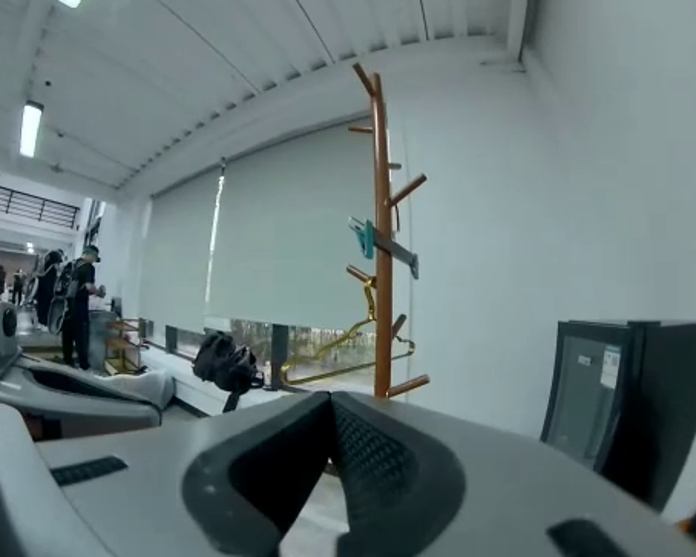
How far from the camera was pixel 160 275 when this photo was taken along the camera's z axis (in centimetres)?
244.6

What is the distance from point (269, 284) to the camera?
69.91 inches

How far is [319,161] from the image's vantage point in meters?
1.75

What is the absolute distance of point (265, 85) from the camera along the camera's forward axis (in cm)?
163.2

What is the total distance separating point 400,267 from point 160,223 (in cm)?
333.2

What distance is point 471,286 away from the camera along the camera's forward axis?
1092 millimetres

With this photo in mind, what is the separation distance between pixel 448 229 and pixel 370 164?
798mm

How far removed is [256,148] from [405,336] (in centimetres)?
220.6

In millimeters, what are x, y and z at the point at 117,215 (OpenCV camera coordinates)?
(-4106, -1151, 2918)

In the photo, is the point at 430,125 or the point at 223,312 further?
the point at 223,312

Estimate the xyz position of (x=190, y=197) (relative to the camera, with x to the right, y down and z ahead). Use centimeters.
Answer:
(-192.6, -101.7, 239.3)

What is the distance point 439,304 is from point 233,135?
92.84 inches

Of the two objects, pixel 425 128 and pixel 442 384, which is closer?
pixel 442 384

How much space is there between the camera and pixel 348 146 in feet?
5.49

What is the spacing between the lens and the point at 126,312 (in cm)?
246.9

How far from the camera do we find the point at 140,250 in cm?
272.9

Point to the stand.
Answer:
(380, 232)

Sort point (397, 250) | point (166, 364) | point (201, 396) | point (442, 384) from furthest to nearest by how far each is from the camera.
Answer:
1. point (166, 364)
2. point (201, 396)
3. point (442, 384)
4. point (397, 250)
